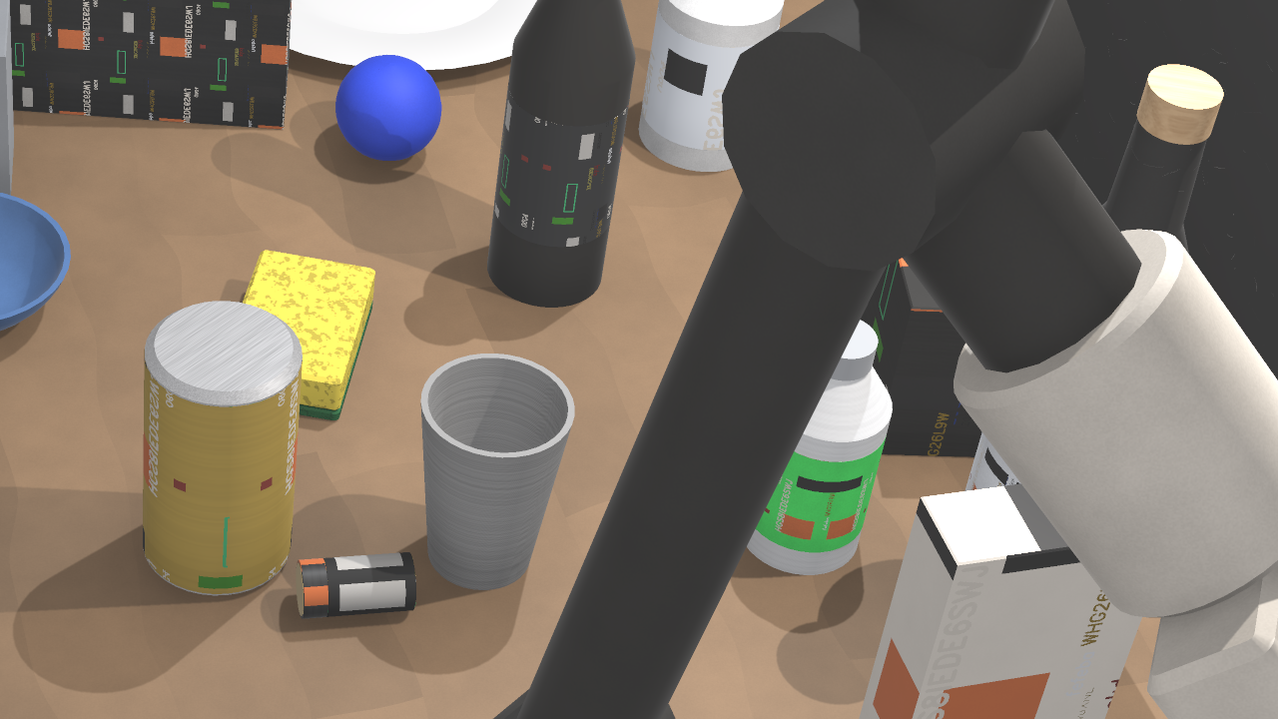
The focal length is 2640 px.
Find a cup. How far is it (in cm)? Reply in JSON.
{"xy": [483, 486], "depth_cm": 113.9}
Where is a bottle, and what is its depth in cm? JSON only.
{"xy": [830, 470], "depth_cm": 118.3}
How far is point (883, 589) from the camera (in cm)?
122.6
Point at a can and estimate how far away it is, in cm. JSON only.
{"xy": [220, 446], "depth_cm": 110.5}
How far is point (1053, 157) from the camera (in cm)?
64.9
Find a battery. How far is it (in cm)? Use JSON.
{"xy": [355, 585], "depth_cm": 115.4}
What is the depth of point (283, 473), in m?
1.138
